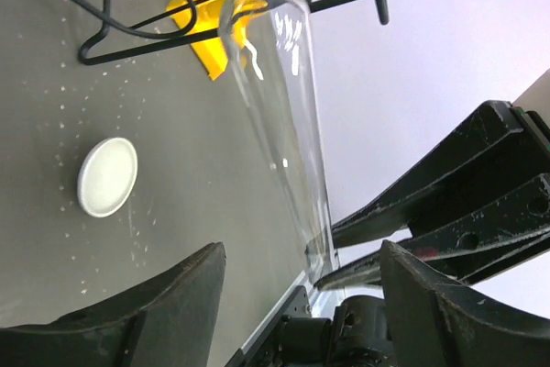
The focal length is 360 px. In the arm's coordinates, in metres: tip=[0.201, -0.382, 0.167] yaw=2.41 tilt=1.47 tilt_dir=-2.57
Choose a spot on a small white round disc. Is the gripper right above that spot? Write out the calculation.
Small white round disc: pixel (106, 178)
Going straight down, the gripper lands at: (50, 277)
Error right in the picture ≈ 0.006 m
Error up in the picture ≈ 0.064 m
Picture right, in the arm's axes = (cos(yaw), sin(yaw)) = (cos(2.41), sin(2.41)) = (-0.744, 0.668)
Picture up, in the arm's axes = (-sin(yaw), cos(yaw)) = (-0.668, -0.744)
Move = error right × picture right + error up × picture up = 0.006 × (-0.744, 0.668) + 0.064 × (-0.668, -0.744) = (-0.047, -0.044) m
New position = tip + move = (0.201, -0.382) + (-0.047, -0.044) = (0.154, -0.426) m
Length of the move = √((-0.047)² + (-0.044)²) = 0.064 m
Lined up (within 0.02 m)? 0.064 ≥ 0.02, so no
